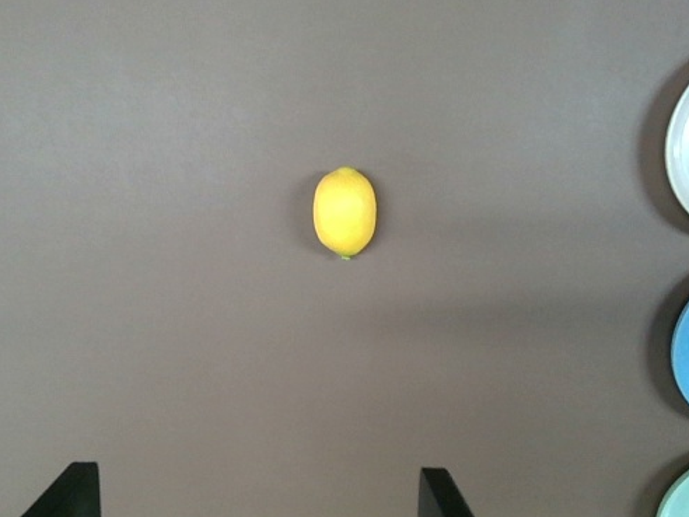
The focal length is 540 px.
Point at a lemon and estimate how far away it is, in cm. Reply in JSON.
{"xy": [345, 212], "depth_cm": 52.2}
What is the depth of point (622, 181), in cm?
56.1
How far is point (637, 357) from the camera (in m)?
0.601
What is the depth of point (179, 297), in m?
0.605
